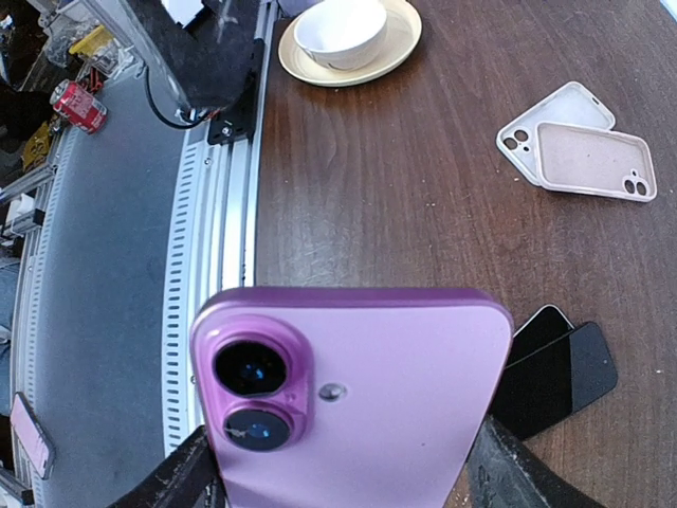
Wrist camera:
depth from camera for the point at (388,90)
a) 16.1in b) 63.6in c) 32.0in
a)
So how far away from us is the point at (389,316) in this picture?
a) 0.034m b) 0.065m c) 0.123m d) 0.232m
b)
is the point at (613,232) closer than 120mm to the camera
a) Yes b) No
b)
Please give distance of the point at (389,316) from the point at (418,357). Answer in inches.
0.5in.
